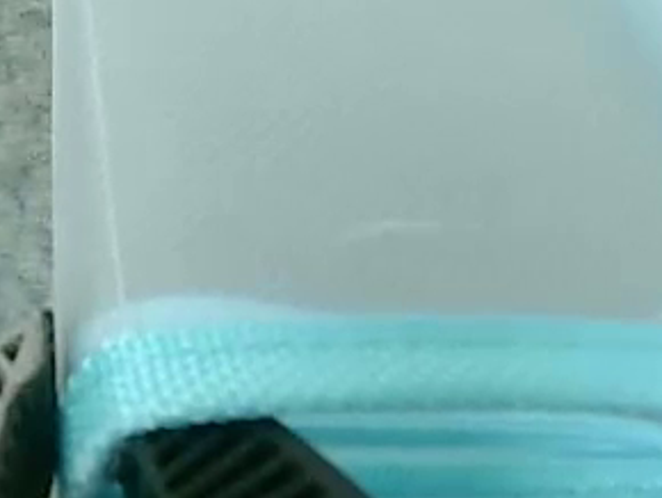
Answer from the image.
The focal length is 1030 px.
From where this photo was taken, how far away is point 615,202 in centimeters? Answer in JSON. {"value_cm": 20.6}
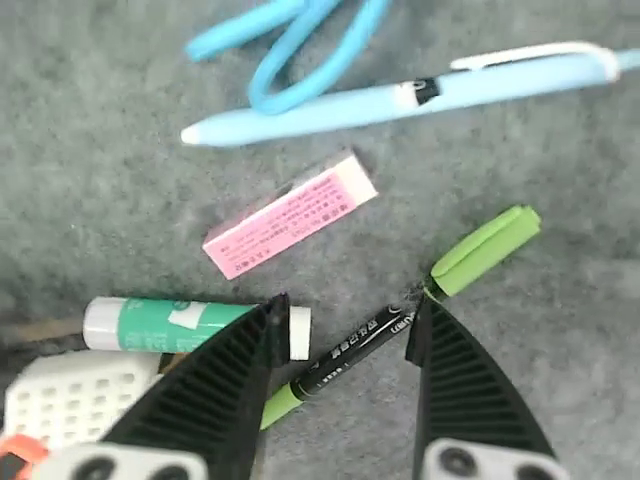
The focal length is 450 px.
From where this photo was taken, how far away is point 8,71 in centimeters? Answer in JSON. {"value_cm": 14.2}
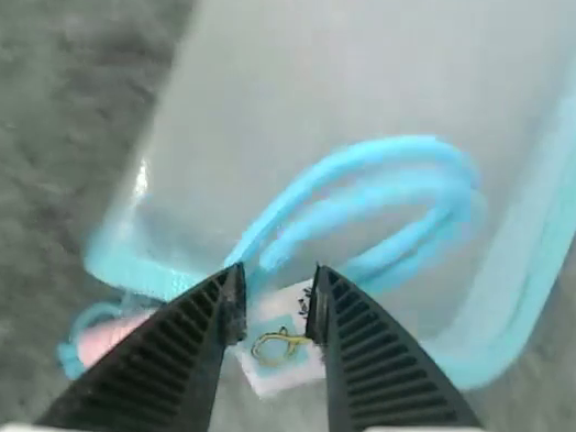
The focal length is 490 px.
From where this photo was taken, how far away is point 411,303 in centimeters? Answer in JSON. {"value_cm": 15.8}
